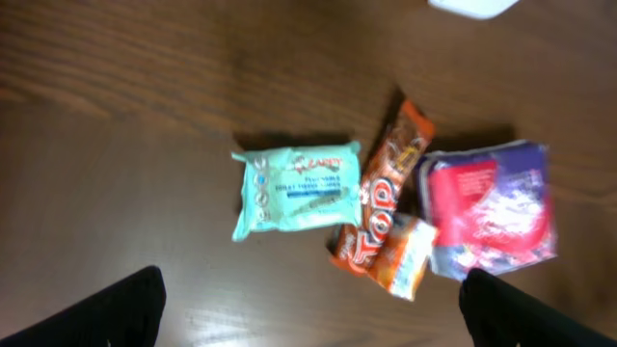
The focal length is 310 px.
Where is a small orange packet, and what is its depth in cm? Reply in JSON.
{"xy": [397, 268], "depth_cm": 28.8}
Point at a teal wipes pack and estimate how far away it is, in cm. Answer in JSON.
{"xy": [301, 187], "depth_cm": 28.0}
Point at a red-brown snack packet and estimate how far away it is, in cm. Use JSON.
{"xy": [357, 242], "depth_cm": 30.4}
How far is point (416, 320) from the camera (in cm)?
35.4
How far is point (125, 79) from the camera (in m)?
0.266
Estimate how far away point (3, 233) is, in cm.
24.9
